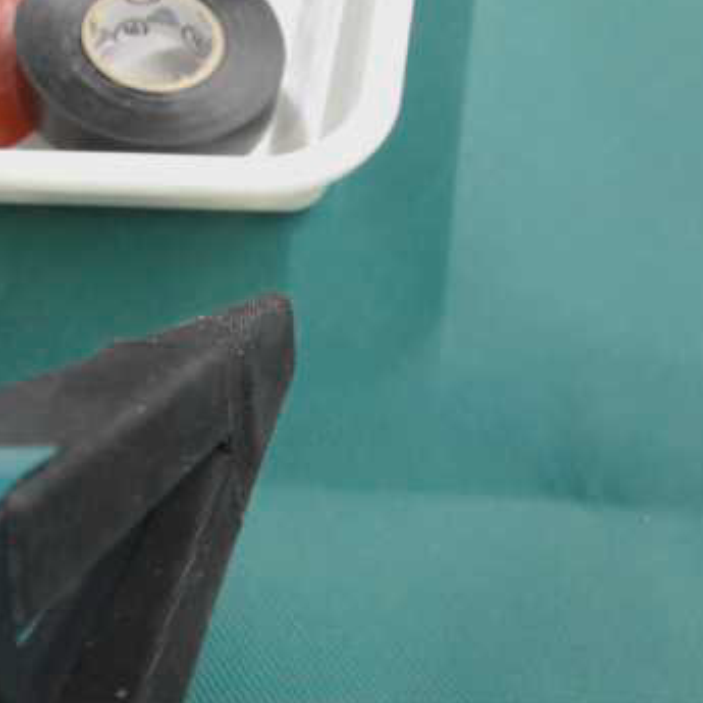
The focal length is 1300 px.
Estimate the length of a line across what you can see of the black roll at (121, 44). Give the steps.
Actual size ~ 7.0 cm
Opposite edges: (16, 42), (283, 49)
Size in the image = sqrt((283 - 16)**2 + (49 - 42)**2) = 267 px
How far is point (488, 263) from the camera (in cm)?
34.1
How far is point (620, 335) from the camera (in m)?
0.33
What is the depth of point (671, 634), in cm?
28.2
